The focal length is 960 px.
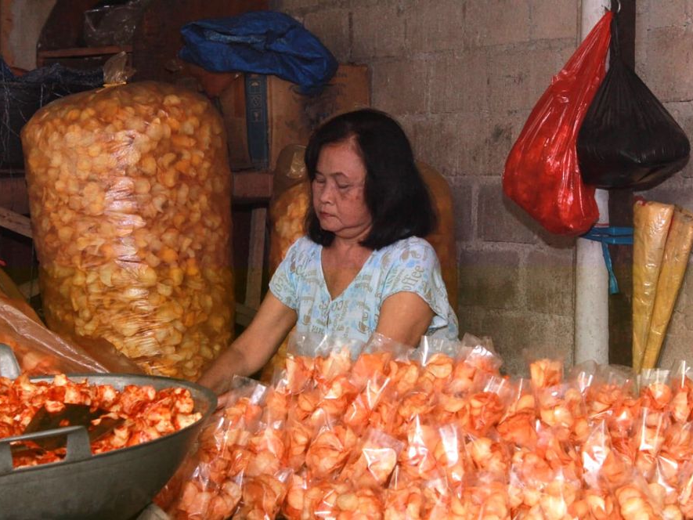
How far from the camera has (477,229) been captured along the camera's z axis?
11.7ft

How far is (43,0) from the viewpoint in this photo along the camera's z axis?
446 centimetres

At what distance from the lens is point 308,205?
3.17 m

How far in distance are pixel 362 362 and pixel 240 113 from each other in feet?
7.61

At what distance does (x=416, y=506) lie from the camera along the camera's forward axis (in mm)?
1309

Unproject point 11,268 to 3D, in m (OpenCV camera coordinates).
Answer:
(-1.40, 0.03, 3.98)

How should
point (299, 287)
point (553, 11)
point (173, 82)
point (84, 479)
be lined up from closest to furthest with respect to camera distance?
point (84, 479), point (299, 287), point (553, 11), point (173, 82)

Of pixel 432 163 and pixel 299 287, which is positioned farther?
pixel 432 163

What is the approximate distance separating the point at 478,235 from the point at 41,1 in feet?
7.82

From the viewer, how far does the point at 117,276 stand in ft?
10.0

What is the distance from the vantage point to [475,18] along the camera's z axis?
3.54m

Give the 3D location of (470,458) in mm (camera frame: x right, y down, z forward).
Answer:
(179, 287, 1388)

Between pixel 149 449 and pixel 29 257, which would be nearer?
pixel 149 449

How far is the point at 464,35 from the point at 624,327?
1.26 m

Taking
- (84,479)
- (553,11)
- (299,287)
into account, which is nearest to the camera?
(84,479)

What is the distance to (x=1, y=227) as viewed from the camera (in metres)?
3.83

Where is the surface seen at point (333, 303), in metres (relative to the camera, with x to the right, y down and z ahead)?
(-0.04, 0.12, 2.64)

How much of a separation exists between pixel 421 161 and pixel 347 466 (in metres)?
2.39

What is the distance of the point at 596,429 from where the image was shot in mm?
1429

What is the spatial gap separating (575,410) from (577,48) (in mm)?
1859

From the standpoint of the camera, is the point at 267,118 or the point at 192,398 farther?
the point at 267,118

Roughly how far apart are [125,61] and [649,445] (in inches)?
93.0

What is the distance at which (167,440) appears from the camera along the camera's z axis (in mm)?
1099
